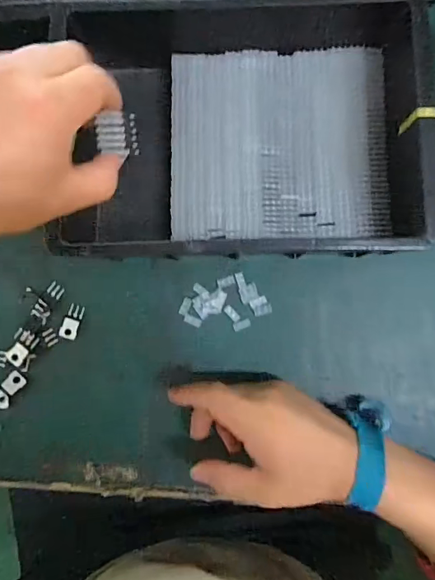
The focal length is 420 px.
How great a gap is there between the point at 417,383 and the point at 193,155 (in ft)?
0.93

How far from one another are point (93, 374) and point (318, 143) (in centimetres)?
29.1

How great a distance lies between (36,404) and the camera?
0.40 meters

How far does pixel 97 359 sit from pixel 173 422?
0.09 metres

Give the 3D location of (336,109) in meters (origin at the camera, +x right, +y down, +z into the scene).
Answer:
(0.105, -0.160, 0.367)

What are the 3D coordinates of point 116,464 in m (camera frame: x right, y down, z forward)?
(-0.091, 0.156, 0.388)

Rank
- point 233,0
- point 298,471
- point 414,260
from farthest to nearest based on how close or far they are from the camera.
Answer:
point 414,260 → point 233,0 → point 298,471

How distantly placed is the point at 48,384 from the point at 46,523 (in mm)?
246

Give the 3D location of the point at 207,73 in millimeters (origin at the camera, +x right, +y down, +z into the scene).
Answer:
(-9, -194, 369)

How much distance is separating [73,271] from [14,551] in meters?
0.36

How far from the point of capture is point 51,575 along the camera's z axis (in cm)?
50.9

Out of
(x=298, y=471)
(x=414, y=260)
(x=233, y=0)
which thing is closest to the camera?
(x=298, y=471)

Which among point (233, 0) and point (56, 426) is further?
point (56, 426)

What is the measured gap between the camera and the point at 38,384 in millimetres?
396

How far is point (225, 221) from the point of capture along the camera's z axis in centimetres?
36.3

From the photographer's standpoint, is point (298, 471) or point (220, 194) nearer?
point (298, 471)

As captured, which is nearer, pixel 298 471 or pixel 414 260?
pixel 298 471

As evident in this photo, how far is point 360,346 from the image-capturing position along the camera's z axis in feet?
1.28

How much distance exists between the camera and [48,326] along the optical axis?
391mm

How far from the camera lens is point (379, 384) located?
385 mm

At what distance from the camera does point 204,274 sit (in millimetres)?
386

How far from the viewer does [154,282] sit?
1.275 feet

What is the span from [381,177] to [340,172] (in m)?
0.03
